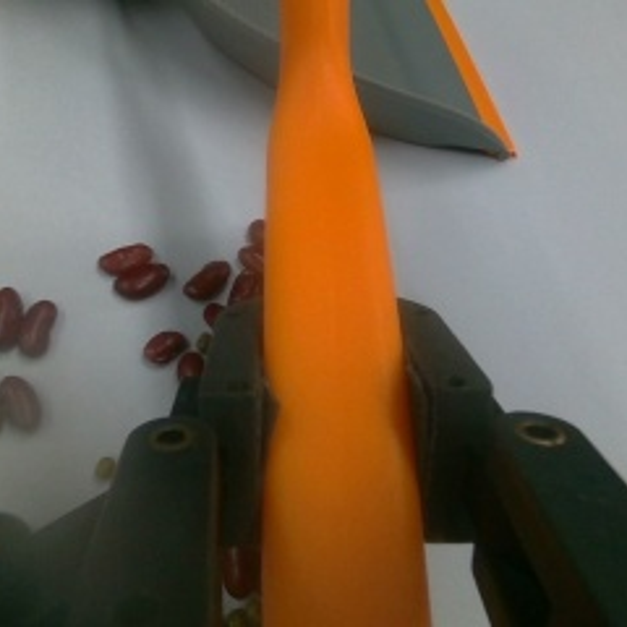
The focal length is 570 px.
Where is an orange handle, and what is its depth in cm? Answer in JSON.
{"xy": [340, 502], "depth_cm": 7.4}
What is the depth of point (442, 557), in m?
0.14
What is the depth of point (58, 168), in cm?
17.7
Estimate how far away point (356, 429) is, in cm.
7.8
